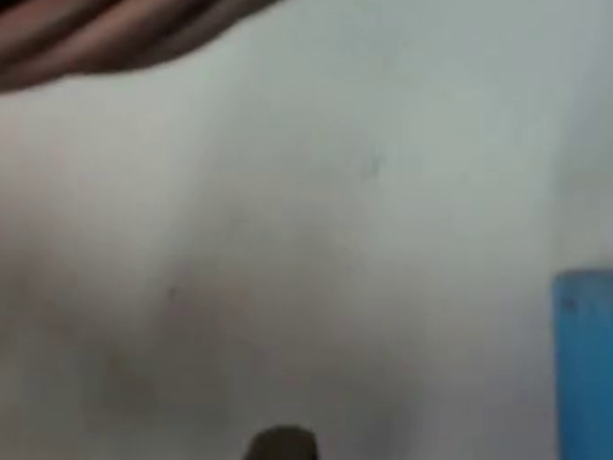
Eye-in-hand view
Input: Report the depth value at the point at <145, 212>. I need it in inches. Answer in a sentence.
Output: From the lens, the point at <145, 212> is about 5.6 in away.
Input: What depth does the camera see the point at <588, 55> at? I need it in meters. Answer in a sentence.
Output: The camera is separated from the point at <588, 55> by 0.135 m.
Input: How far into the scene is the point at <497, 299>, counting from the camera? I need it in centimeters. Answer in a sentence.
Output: In camera coordinates, the point at <497, 299> has a depth of 13.7 cm.
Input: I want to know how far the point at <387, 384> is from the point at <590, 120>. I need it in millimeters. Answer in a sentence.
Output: The point at <590, 120> lies at a distance from the point at <387, 384> of about 42 mm.
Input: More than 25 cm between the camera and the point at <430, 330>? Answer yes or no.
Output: No
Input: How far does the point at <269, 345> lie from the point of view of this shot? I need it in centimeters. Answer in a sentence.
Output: Looking through the camera, the point at <269, 345> is about 14.0 cm away.
